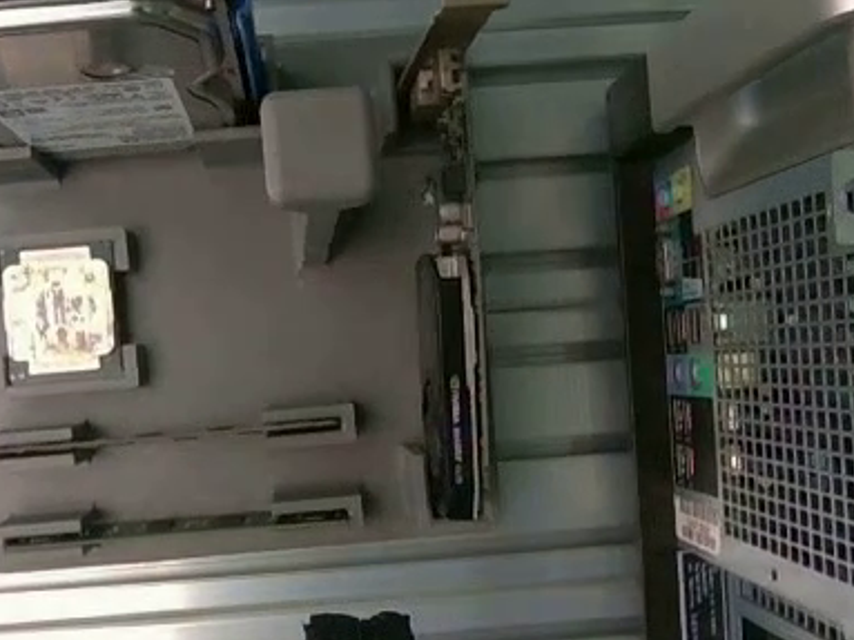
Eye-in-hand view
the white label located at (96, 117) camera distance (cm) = 30
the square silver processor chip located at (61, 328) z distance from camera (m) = 0.35
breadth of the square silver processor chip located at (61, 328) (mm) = 44
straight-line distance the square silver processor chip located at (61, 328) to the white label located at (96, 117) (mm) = 90
